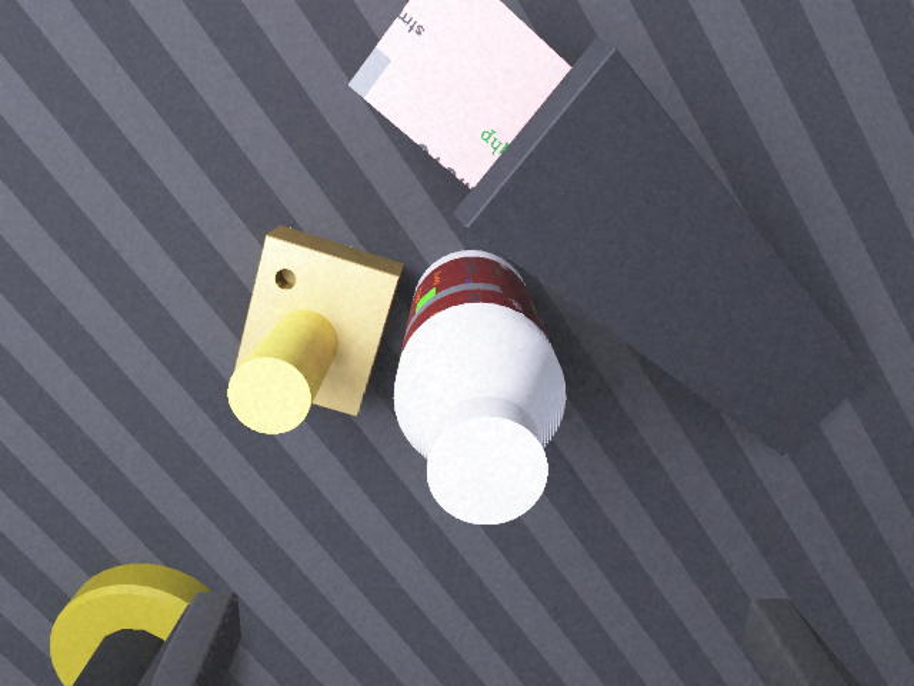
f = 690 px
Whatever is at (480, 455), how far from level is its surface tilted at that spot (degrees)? 0 degrees
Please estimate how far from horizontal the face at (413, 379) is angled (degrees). 66 degrees
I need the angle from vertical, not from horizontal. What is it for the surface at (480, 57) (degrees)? 90 degrees
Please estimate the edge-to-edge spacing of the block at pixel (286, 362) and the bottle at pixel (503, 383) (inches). 0.3 inches
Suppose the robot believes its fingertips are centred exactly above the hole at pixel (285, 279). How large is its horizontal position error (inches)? 3.0 inches
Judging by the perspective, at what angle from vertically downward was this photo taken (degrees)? 18 degrees
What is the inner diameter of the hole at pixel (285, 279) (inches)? 0.4 inches
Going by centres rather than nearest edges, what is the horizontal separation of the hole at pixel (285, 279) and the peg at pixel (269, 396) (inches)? 1.1 inches
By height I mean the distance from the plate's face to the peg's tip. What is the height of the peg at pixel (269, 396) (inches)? 2.4 inches
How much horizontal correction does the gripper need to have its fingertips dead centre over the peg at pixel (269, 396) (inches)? 2.8 inches
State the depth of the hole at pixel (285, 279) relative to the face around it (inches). 0.5 inches
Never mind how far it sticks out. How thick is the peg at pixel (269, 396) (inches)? 1.1 inches
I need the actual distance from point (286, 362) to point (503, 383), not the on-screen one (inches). 3.3 inches
